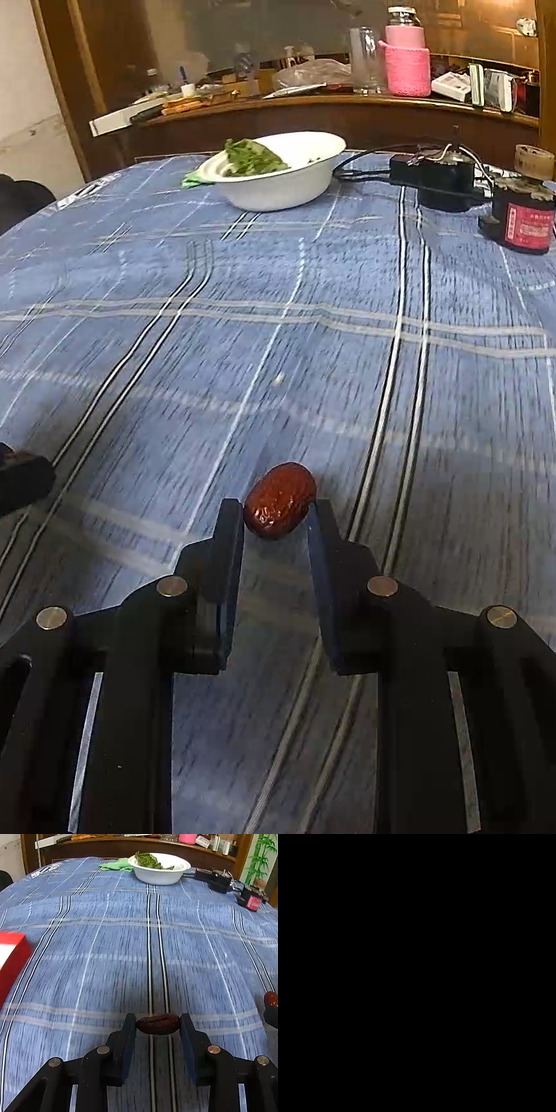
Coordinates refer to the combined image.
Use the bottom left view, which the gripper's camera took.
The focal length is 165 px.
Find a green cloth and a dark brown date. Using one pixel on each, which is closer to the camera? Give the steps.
Green cloth: pixel (116, 865), depth ~ 39.6 cm
Dark brown date: pixel (157, 1024), depth ~ 11.3 cm
Comparison: 11.3 < 39.6
Closer to the camera: dark brown date
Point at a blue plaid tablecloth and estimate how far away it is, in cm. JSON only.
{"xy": [153, 937], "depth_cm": 21.4}
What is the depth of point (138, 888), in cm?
31.8
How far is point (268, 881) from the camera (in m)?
0.635
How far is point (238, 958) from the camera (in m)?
0.211
